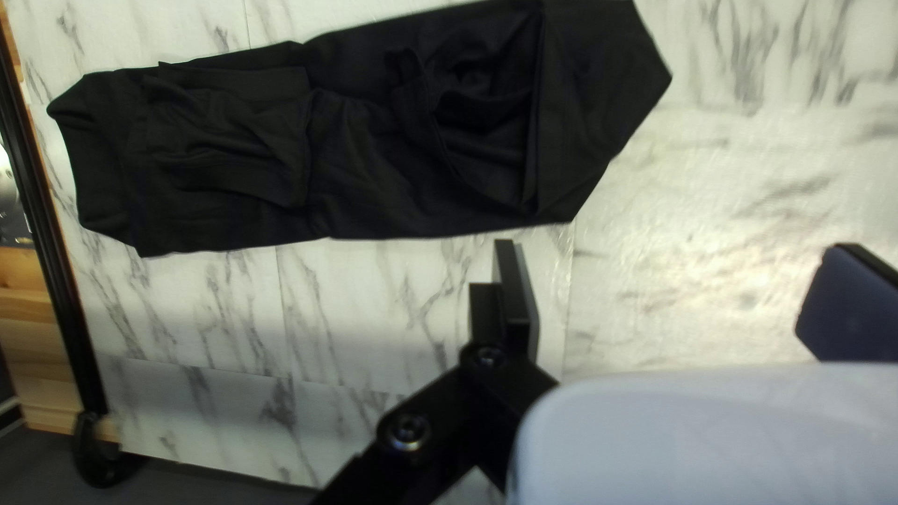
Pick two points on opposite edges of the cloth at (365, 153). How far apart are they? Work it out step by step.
Physical size ≈ 18.8 cm
Opposite edges: (351, 28), (376, 238)
Size in pixels = √((376 - 351)² + (238 - 28)²) = 211 px
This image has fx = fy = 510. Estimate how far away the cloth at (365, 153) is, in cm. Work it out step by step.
Distance = focal length · physical size / size in pixels = 510 · 18.8 / 211 = 45.4 cm
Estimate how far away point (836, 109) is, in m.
0.386
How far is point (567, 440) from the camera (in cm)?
6.9
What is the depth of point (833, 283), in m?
0.135
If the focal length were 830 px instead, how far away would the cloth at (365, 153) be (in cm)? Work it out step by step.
Distance = focal length · physical size / size in pixels = 830 · 18.8 / 211 = 74.0 cm
